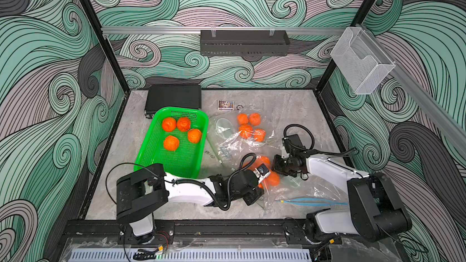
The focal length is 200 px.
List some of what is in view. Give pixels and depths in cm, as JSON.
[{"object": "blue-zip bag of oranges", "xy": [295, 195], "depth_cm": 83.6}, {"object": "orange fruit taken out", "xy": [169, 124], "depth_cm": 98.7}, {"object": "black base rail", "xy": [164, 230], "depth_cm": 74.5}, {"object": "small card box", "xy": [223, 105], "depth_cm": 113.5}, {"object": "white slotted cable duct", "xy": [170, 256], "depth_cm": 71.0}]
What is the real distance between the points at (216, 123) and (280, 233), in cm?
52.7
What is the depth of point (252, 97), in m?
1.195
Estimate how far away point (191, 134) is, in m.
0.951
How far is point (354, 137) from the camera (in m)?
0.976
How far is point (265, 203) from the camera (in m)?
0.731
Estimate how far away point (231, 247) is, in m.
0.724
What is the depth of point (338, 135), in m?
1.086
